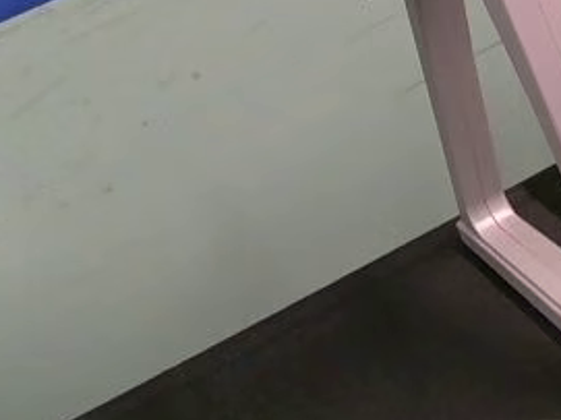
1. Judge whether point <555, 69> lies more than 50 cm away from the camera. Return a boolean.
False
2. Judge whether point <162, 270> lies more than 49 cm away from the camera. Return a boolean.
True
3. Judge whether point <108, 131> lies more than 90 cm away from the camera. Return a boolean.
False
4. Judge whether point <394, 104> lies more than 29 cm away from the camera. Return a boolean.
True
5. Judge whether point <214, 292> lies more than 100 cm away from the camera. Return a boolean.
False
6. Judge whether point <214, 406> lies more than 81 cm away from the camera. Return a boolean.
False
